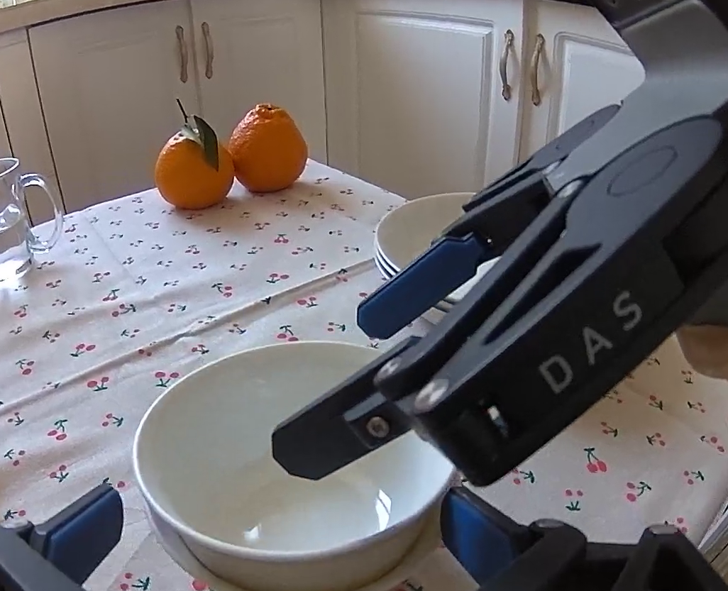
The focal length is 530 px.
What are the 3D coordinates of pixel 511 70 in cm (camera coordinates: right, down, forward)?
(30.1, -44.8, 95.7)

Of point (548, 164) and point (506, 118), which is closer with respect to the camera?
point (548, 164)

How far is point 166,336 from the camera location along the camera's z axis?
1.066 ft

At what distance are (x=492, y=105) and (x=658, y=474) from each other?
36.74 inches

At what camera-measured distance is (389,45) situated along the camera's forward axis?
1.187 meters

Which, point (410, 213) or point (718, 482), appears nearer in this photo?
point (718, 482)

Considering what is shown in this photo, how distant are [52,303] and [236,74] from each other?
41.33 inches

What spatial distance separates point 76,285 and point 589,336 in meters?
0.402

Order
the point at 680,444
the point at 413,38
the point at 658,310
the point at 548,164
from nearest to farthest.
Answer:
the point at 658,310 < the point at 548,164 < the point at 680,444 < the point at 413,38

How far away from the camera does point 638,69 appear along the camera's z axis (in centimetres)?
76.5

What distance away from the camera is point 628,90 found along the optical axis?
2.621 ft

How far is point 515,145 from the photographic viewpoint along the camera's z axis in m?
1.027

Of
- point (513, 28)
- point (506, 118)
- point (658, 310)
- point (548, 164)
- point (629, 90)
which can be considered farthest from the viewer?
point (506, 118)

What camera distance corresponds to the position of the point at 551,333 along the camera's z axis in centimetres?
8.1

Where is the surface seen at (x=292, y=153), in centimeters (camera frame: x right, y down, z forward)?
(-7.0, -14.9, 53.4)

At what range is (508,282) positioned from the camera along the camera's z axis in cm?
11.1

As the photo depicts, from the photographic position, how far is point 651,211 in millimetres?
80

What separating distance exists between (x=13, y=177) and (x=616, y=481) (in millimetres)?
480

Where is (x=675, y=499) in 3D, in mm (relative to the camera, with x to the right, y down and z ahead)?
(167, 97, 225)

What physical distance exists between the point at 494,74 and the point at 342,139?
57.6 centimetres

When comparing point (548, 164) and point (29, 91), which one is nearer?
point (548, 164)

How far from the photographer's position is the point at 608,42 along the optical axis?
78.6 centimetres

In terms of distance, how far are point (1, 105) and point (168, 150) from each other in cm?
75.2
